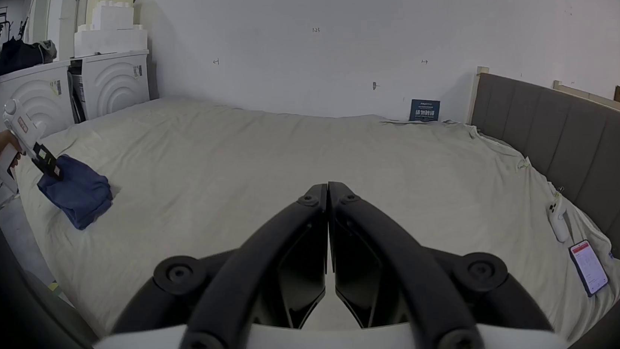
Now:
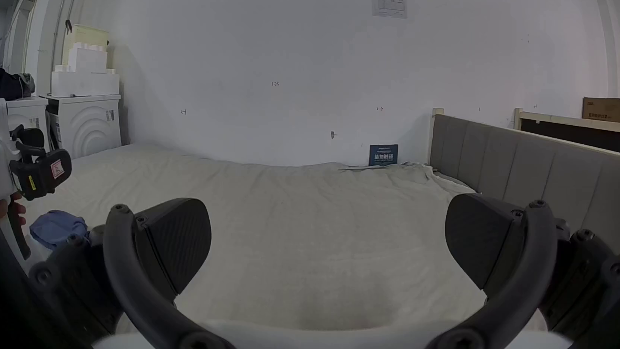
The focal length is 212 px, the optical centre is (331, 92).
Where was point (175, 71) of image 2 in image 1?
[207, 20]
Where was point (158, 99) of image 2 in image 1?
[189, 50]
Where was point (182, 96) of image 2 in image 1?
[214, 45]
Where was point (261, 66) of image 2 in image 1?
[301, 11]
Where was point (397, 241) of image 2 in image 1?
[451, 197]
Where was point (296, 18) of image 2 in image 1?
out of view
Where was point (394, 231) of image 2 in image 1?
[446, 187]
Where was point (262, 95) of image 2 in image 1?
[302, 42]
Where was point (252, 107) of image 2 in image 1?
[290, 55]
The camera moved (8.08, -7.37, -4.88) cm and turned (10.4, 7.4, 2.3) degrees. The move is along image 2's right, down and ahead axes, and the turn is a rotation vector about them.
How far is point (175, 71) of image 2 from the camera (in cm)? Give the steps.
Same point in image 1: (207, 20)
Lens distortion: too large to triangulate
Estimated depth: about 115.6 cm
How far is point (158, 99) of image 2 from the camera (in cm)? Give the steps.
Same point in image 1: (189, 50)
Lens distortion: too large to triangulate
Estimated depth: about 115.4 cm
